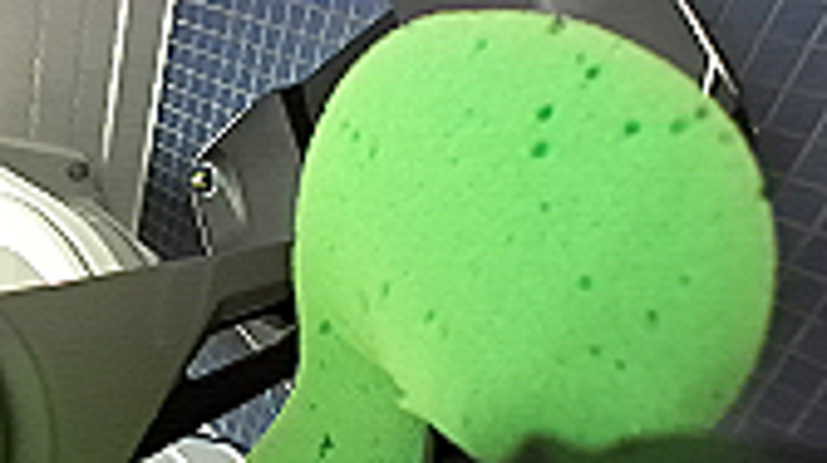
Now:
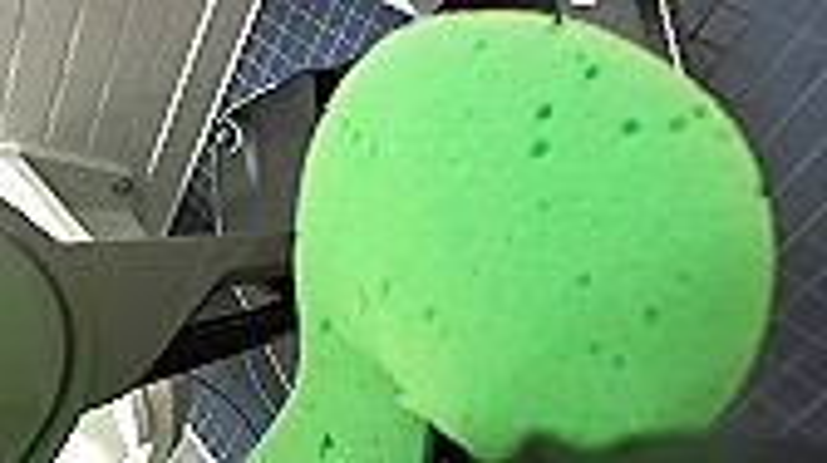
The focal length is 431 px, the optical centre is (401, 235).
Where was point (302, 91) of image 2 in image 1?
[273, 113]
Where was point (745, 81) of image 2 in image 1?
[722, 3]
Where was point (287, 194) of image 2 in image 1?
[280, 222]
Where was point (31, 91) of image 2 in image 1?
out of view
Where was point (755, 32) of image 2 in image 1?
out of view
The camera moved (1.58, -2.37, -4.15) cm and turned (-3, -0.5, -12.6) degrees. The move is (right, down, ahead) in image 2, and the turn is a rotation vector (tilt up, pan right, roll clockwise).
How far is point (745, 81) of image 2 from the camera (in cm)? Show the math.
Same point in image 1: (722, 3)
Lens distortion: small
Without the rotation = (722, 3) rotated by (3, 0.5, 12.6) degrees = (783, 51)
Parallax in x = 783 - 745 = 38 px
Pixels from centre = 783 - 401 = 382 px
Depth = (focal length * move right - pixels from centre * move ahead) / parallax = (431 * 1.58 - 382 * (-4.15)) / 38 = (680.98 - (-1585.3)) / 38 = 2266.28 / 38 = 59.6 cm
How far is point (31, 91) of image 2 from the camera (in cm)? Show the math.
Same point in image 1: out of view, so can't triangulate
Depth ~ 92.8 cm
